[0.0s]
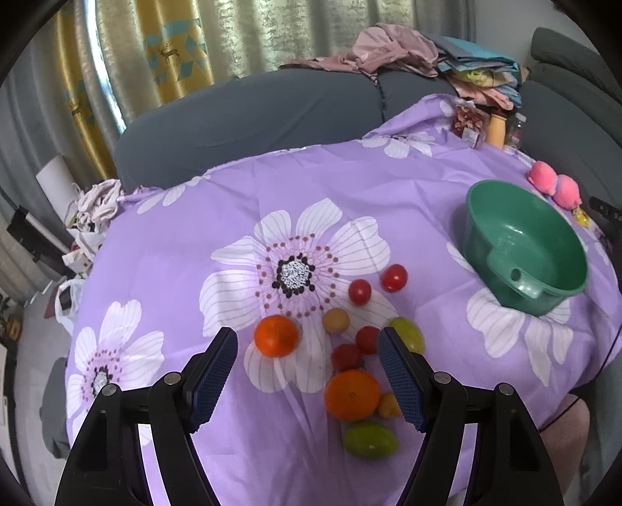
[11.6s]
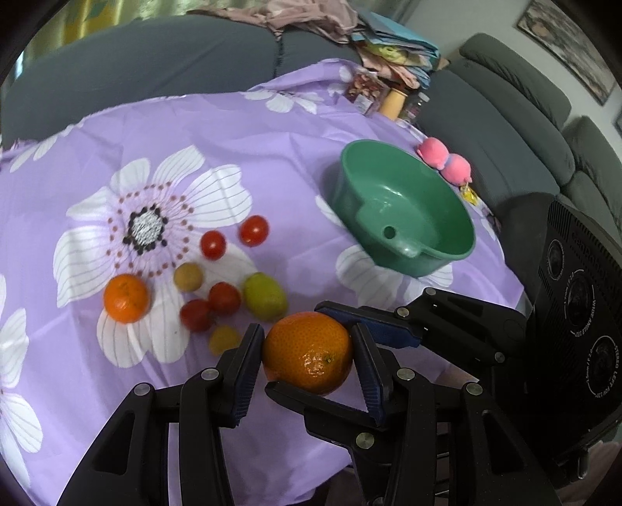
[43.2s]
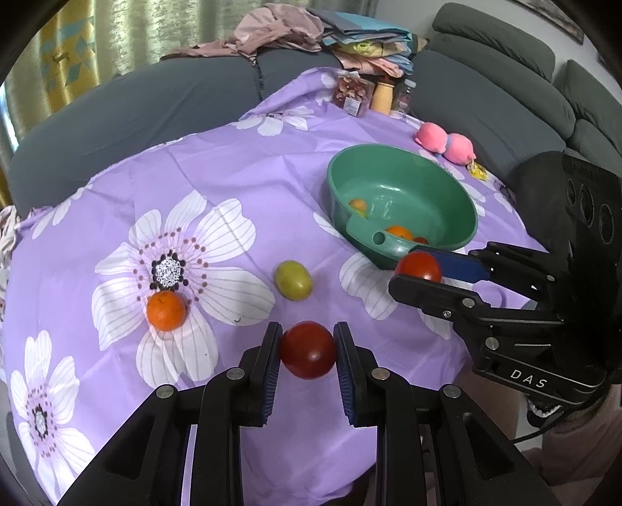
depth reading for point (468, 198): 27 centimetres
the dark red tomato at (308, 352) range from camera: 10 centimetres
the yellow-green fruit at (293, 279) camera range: 23 centimetres
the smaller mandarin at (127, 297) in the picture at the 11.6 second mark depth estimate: 14 centimetres
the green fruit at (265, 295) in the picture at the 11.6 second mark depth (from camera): 19 centimetres
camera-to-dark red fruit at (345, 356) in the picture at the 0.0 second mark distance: 20 centimetres
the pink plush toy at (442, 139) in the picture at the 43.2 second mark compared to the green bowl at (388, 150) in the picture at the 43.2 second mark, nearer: the green bowl
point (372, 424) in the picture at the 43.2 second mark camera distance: 6 centimetres
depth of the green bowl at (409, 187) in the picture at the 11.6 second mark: 35 centimetres
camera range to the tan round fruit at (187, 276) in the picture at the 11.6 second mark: 18 centimetres
